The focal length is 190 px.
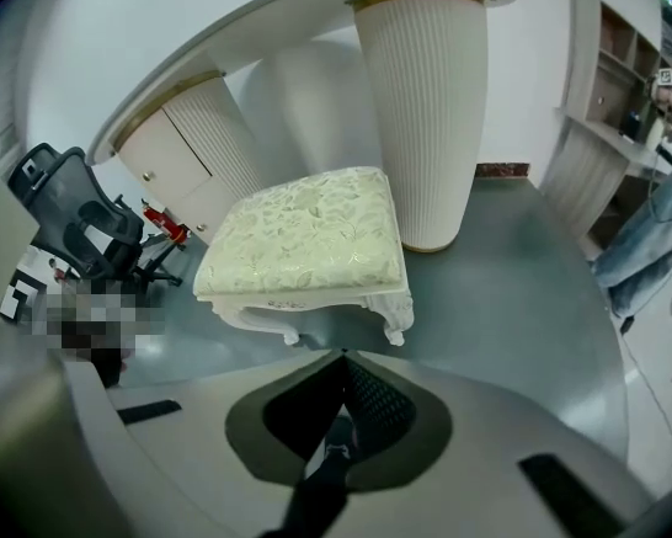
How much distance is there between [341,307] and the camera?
0.630 metres

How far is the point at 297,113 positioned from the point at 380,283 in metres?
0.838

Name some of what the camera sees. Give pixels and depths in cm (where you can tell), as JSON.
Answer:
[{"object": "stool", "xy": [305, 244], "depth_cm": 23.7}, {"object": "dressing table", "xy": [193, 147], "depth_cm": 34.8}, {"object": "black office chair", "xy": [79, 227]}, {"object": "grey floor", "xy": [515, 294], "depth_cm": 46.7}, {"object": "curved worktop", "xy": [318, 17]}]

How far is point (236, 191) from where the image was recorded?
49.1 cm

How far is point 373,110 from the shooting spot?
607 millimetres

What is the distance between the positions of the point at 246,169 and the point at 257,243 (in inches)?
14.69

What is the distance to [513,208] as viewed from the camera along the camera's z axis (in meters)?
0.626

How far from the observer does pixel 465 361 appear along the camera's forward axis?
1.430 feet

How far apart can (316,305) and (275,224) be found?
14.1cm

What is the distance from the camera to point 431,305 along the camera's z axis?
1.792ft

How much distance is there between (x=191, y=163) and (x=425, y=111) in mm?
561

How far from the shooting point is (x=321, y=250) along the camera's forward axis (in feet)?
0.737

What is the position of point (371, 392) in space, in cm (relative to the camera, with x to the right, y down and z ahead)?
(1.7, 6.1, 8.2)

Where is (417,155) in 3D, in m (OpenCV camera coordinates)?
(0.192, -0.267, 0.371)

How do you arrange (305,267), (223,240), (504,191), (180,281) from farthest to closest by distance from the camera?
(180,281) > (504,191) > (223,240) > (305,267)

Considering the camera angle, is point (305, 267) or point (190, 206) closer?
point (305, 267)

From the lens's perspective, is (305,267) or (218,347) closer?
(305,267)

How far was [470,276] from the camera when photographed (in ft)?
1.806
